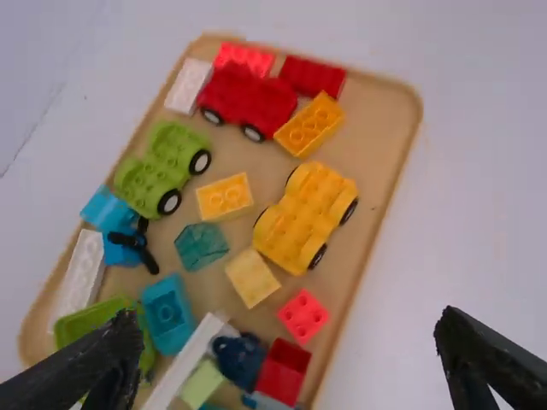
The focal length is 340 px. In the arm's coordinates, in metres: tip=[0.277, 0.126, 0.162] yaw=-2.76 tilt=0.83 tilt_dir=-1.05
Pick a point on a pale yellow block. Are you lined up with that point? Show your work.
Pale yellow block: at (206, 379)
Where the gripper would land if lowered straight down: (316, 331)
Offset right in the picture ≈ -0.083 m
Offset up in the picture ≈ -0.035 m
Picture right, in the arm's axes = (cos(yaw), sin(yaw)) = (cos(-2.76), sin(-2.76)) = (-0.928, -0.372)
Picture up, in the arm's axes = (-sin(yaw), cos(yaw)) = (0.372, -0.928)
Move = offset right · picture right + offset up · picture up = -0.083 · (-0.928, -0.372) + (-0.035) · (0.372, -0.928) = (0.064, 0.063) m
New position = tip + move = (0.277, 0.126) + (0.064, 0.063) = (0.341, 0.189) m
Length of the move = √(0.064² + 0.063²) = 0.090 m
Lined up (within 0.02 m)? 0.090 ≥ 0.02, so no
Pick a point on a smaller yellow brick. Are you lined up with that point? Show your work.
Smaller yellow brick: at (249, 273)
Where the gripper would land if lowered straight down: (316, 331)
Offset right in the picture ≈ -0.055 m
Offset up in the picture ≈ 0.047 m
Picture right, in the arm's axes = (cos(yaw), sin(yaw)) = (cos(-2.76), sin(-2.76)) = (-0.928, -0.372)
Picture up, in the arm's axes = (-sin(yaw), cos(yaw)) = (0.372, -0.928)
Move = offset right · picture right + offset up · picture up = -0.055 · (-0.928, -0.372) + 0.047 · (0.372, -0.928) = (0.069, -0.023) m
New position = tip + move = (0.277, 0.126) + (0.069, -0.023) = (0.346, 0.103) m
Length of the move = √(0.069² + (-0.023)²) = 0.073 m
Lined up (within 0.02 m)? 0.073 ≥ 0.02, so no
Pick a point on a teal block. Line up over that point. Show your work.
Teal block: at (200, 243)
Where the gripper would land if lowered straight down: (316, 331)
Offset right in the picture ≈ -0.098 m
Offset up in the picture ≈ 0.073 m
Picture right, in the arm's axes = (cos(yaw), sin(yaw)) = (cos(-2.76), sin(-2.76)) = (-0.928, -0.372)
Picture up, in the arm's axes = (-sin(yaw), cos(yaw)) = (0.372, -0.928)
Move = offset right · picture right + offset up · picture up = -0.098 · (-0.928, -0.372) + 0.073 · (0.372, -0.928) = (0.118, -0.031) m
New position = tip + move = (0.277, 0.126) + (0.118, -0.031) = (0.395, 0.095) m
Length of the move = √(0.118² + (-0.031)²) = 0.122 m
Lined up already (within 0.02 m)? 0.122 ≥ 0.02, so no
